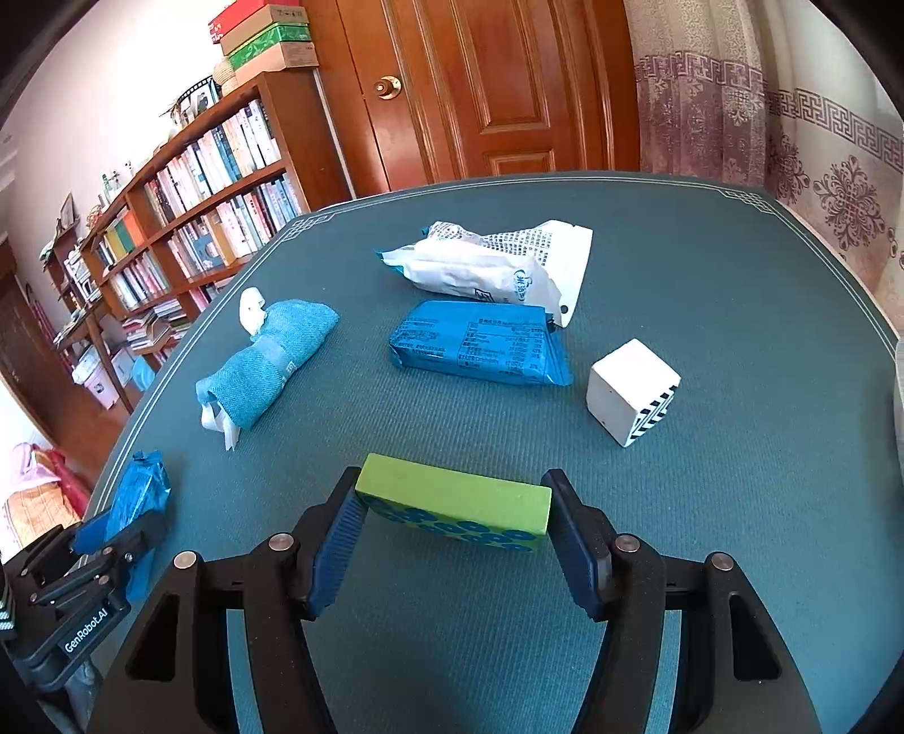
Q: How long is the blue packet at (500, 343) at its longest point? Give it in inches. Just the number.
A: 3.7
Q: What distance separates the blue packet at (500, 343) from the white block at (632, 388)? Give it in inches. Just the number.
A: 2.8
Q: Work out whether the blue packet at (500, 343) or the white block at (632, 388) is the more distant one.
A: blue packet
